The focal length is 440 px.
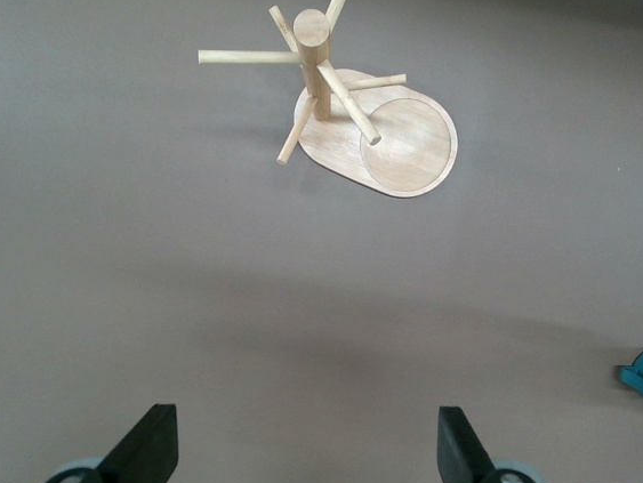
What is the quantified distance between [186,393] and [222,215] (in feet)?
0.837

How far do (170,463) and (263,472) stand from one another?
555 mm

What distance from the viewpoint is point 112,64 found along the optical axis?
0.577 m

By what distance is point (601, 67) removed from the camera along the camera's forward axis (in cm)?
56.8

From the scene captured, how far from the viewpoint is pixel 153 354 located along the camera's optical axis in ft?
2.023

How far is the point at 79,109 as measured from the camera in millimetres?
583

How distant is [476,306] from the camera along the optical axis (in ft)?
1.981

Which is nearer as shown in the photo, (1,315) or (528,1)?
(528,1)

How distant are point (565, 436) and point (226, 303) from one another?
0.525m

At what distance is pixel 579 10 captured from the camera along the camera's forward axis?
56.2 cm

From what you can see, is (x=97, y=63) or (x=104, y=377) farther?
(x=104, y=377)

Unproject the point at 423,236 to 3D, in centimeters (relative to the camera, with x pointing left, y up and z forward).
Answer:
(-13.8, 0.6, 59.5)

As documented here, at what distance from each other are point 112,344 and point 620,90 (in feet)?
2.518

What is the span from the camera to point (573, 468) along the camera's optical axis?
627mm

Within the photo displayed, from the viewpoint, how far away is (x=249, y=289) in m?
0.606

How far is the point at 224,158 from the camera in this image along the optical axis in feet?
1.930

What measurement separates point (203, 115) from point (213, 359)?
1.077ft

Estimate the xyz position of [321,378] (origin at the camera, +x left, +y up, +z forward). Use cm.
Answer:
(0.0, -19.2, 61.7)

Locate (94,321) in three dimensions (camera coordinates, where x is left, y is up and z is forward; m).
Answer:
(0.310, -0.109, 0.612)

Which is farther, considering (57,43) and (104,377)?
(104,377)

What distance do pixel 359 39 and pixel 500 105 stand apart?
20.5cm
